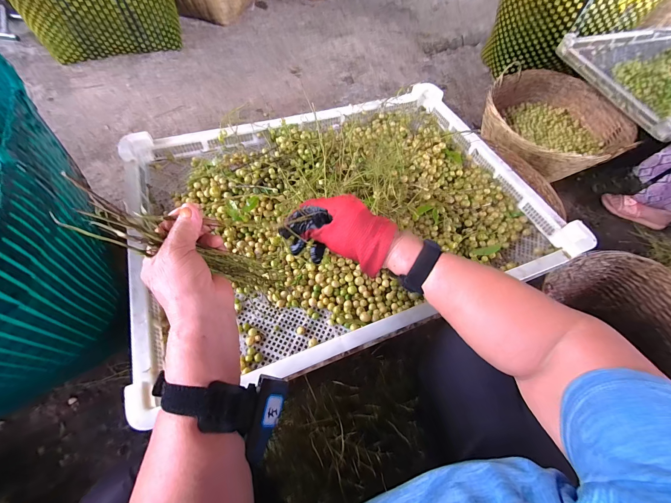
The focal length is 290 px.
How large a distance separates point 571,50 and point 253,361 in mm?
1612

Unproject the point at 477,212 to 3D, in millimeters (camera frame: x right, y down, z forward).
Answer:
(301, -82, 618)

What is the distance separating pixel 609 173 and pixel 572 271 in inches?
25.13

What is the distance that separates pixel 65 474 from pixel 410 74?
2.041 m

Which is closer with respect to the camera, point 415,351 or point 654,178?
point 415,351

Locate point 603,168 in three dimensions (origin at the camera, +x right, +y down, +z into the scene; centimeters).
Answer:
(104.7, -32.3, 113.9)

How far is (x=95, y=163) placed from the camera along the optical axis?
1130 millimetres

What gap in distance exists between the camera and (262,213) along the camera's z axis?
23.70 inches

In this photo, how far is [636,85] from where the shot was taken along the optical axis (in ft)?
3.588

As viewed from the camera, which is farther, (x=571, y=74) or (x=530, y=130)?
(x=530, y=130)

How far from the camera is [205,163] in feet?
2.137

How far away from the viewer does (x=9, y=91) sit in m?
0.554

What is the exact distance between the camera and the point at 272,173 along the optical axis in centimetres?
62.6

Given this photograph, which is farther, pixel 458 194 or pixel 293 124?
pixel 293 124

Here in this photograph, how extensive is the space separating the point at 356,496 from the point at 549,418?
30.5 cm

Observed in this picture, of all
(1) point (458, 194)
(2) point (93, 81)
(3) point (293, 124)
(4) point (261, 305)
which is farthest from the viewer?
(2) point (93, 81)

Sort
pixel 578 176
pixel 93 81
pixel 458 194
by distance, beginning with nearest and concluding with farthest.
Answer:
pixel 458 194
pixel 578 176
pixel 93 81

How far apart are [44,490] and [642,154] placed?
1964 millimetres

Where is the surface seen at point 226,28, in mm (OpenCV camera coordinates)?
(-654, -1343, 1754)

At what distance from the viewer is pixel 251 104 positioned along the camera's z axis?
1363 mm

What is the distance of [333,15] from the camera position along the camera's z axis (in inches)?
77.47

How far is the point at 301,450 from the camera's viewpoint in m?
0.493

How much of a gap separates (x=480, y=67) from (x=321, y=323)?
6.438 feet
